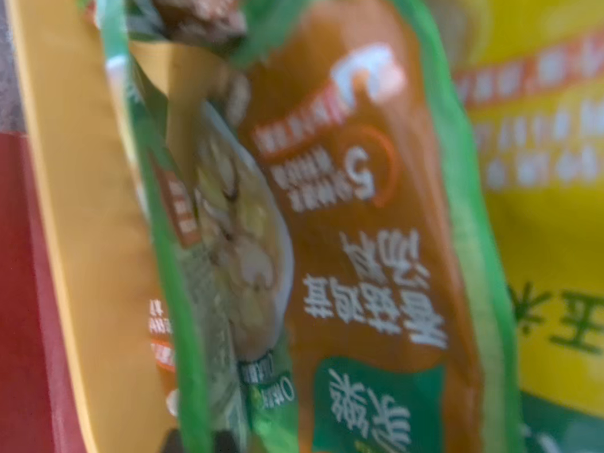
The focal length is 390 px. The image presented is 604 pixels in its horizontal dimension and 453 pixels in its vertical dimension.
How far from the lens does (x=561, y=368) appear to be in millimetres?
76

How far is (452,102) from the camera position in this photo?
0.264 ft

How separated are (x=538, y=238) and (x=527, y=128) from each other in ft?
0.06

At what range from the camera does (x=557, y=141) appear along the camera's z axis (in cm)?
7.7

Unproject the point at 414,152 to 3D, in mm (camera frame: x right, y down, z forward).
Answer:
(19, -13, 80)

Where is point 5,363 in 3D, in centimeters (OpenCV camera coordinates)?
(-10.8, 4.8, 12.0)

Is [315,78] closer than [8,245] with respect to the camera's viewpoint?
Yes

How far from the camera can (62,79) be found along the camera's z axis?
13.0 centimetres

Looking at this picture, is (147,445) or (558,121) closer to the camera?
(558,121)

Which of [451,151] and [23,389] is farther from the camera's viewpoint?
[23,389]

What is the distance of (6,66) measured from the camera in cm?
21.8

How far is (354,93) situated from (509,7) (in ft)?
0.09

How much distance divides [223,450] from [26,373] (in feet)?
0.34

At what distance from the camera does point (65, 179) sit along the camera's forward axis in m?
0.12

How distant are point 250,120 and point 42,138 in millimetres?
79

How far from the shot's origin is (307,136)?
93mm

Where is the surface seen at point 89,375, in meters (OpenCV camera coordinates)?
(-0.074, 0.049, 0.121)

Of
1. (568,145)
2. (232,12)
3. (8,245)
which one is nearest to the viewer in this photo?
(568,145)

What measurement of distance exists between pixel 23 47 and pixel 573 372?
16.9cm

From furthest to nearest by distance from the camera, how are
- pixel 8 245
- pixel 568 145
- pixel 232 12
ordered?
pixel 8 245
pixel 232 12
pixel 568 145

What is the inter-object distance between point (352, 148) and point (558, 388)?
51 mm

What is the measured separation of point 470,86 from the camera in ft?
0.28

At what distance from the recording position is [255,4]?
0.317 ft
